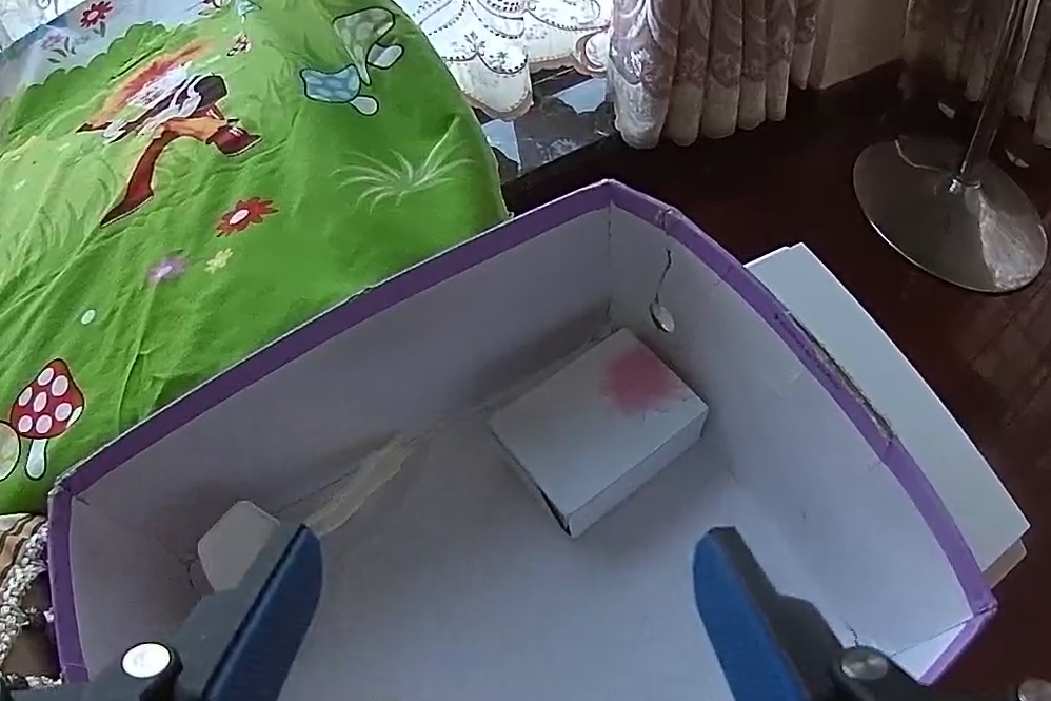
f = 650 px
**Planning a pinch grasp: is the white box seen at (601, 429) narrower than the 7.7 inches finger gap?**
yes

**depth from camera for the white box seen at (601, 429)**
11.9 inches

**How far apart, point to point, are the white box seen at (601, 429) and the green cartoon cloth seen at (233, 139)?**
11.4 inches

